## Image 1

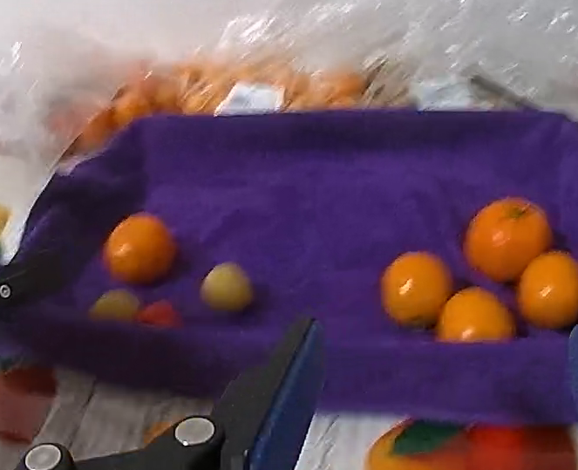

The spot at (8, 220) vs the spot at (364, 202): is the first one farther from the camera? yes
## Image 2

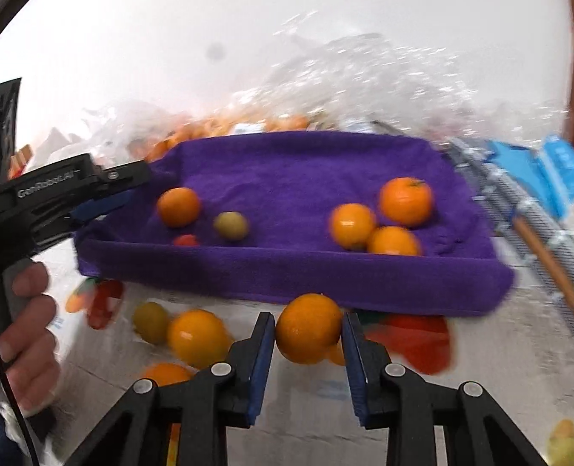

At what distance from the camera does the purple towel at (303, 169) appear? 293 millimeters
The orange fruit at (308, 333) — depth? 97 millimeters
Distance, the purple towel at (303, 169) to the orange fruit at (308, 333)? 226 millimeters
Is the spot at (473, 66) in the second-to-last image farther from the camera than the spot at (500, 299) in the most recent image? yes
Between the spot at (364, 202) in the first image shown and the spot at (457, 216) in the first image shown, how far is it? 60 millimeters
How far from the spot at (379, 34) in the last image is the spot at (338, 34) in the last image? 66 millimeters
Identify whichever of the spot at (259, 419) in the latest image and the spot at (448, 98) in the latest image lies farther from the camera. the spot at (448, 98) in the latest image
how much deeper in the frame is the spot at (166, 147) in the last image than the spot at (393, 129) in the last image 67 millimeters
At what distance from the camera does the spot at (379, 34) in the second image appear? 314 millimeters
